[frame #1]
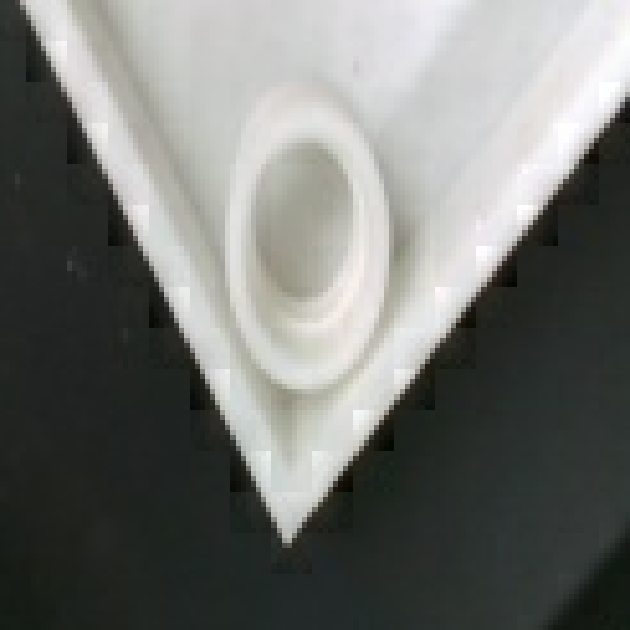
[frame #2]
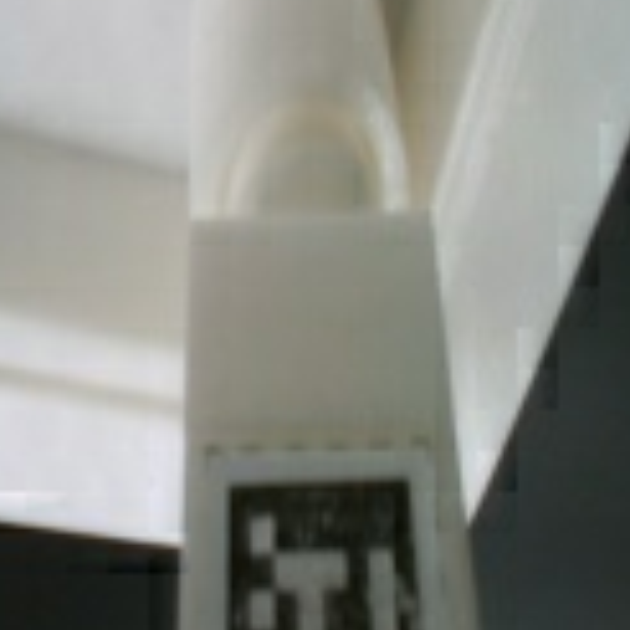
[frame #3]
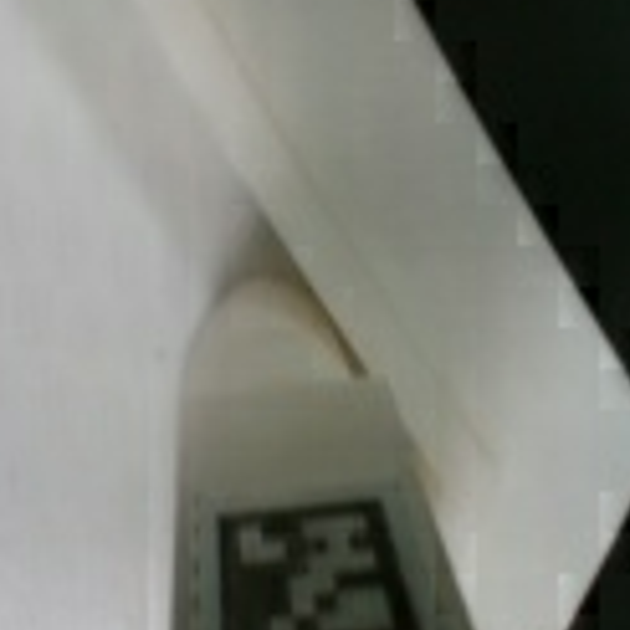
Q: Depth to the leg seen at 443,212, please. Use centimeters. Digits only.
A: 12.3
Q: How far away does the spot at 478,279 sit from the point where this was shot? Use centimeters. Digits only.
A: 12.6
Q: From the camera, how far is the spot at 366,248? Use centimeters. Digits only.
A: 12.2
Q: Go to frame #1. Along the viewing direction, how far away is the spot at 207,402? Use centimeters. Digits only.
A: 18.7
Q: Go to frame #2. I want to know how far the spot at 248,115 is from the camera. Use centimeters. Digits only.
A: 11.3
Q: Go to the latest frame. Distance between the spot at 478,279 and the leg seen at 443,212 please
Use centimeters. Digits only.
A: 0.8
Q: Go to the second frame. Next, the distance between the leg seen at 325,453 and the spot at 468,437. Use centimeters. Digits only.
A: 7.5
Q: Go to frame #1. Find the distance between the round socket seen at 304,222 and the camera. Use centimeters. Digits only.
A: 17.7
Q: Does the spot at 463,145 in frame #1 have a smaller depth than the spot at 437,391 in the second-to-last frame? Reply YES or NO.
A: NO.
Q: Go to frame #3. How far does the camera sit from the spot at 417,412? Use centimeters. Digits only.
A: 12.7
